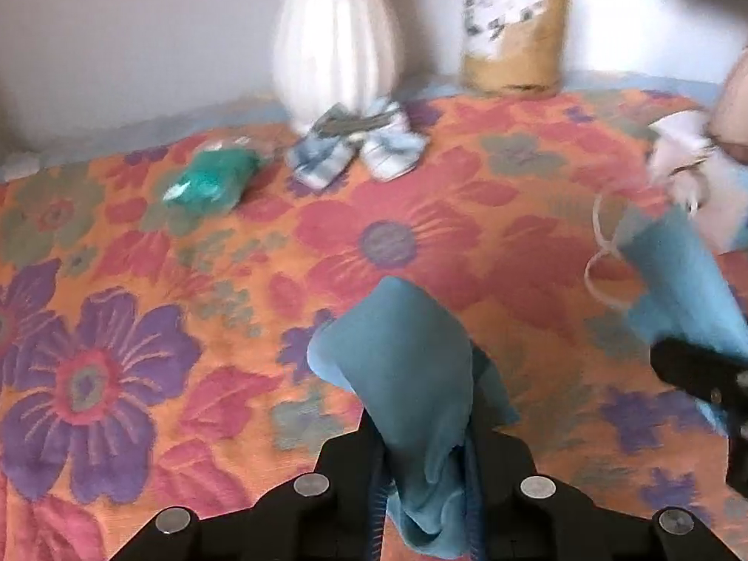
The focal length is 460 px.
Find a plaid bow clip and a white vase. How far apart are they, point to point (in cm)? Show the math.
Plaid bow clip: at (392, 150), depth ≈ 27.7 cm
White vase: at (338, 46), depth ≈ 25.7 cm
Difference across the image ≈ 7.4 cm
Depth difference = 27.7 − 25.7 = 2.0 cm
Distance = √(difference across the image² + depth difference²) = √(7.4² + 2.0²) = 7.7 cm
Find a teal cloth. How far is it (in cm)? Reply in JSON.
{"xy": [396, 350], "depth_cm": 11.2}
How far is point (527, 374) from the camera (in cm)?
17.9
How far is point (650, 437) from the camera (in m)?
0.157
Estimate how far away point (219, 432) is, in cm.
15.3
